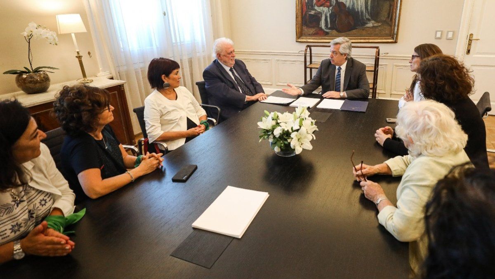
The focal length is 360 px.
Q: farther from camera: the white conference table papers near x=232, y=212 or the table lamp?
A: The more distant is the table lamp.
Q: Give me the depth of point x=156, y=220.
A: About 1.45 m from the camera.
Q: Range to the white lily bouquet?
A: It's 1.82 m away.
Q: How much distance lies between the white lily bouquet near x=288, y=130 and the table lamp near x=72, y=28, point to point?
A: About 2.37 m.
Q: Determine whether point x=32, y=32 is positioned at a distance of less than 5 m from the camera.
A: yes
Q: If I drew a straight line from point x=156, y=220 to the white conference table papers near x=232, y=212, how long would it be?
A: I get 0.30 m.
